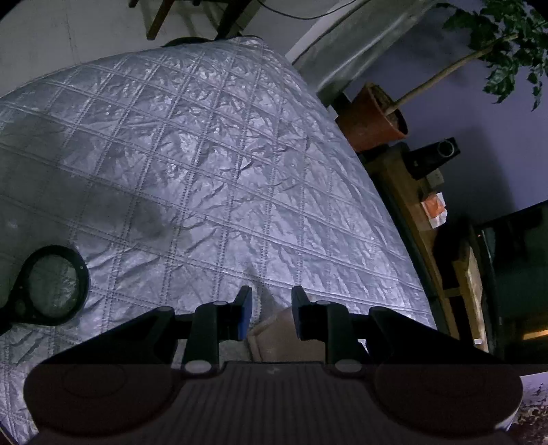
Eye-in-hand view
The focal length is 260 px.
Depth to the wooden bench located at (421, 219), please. About 89.2 cm.
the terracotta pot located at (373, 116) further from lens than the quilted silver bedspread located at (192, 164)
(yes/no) Yes.
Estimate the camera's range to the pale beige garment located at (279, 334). About 24.5 cm.
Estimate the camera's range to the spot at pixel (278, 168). About 33.4 cm.
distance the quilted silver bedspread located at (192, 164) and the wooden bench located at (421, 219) About 92.6 cm.
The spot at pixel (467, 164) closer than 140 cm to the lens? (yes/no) Yes.
